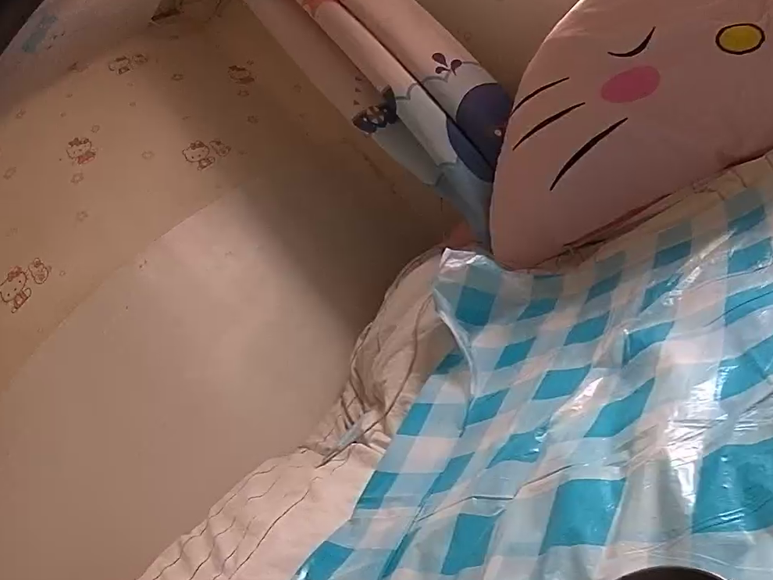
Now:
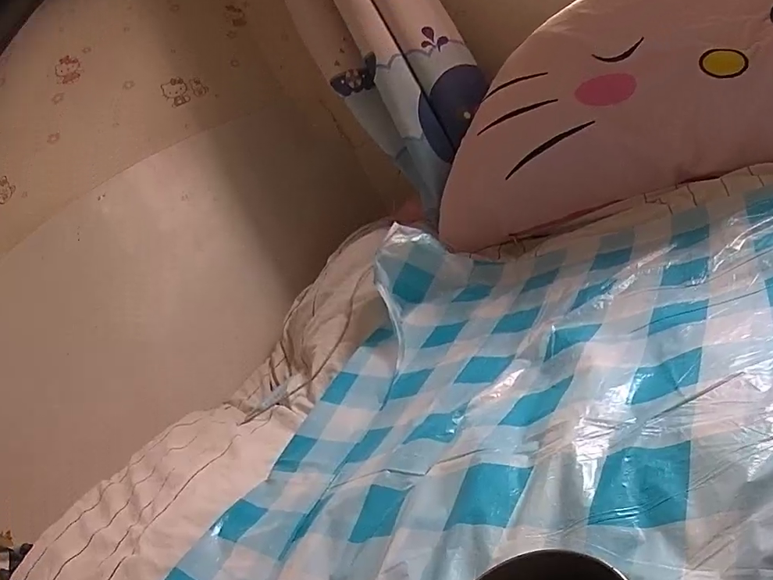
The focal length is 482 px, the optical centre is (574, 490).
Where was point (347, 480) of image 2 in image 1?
[433, 511]
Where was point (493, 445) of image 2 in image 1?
[582, 460]
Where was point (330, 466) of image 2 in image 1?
[415, 498]
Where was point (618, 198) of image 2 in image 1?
[667, 193]
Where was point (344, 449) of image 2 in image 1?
[428, 480]
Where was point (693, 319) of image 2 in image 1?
[768, 303]
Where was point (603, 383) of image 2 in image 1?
[688, 381]
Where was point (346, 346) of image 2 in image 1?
[416, 377]
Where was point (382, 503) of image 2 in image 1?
[471, 531]
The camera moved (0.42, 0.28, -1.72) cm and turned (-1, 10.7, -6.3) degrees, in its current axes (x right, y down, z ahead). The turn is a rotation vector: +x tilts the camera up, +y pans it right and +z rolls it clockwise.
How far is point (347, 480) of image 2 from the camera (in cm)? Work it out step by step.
Same point in image 1: (433, 511)
Lens distortion: too large to triangulate
Depth by eye ≈ 42.7 cm
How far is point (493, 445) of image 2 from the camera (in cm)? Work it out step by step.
Same point in image 1: (582, 460)
Lens distortion: small
With the camera's turn undone = (582, 460) rotated by (1, -10.7, 6.3) degrees = (495, 447)
Disparity in x = 495 - 493 = 2 px, too small to triangulate
Depth by eye ≈ 35.2 cm
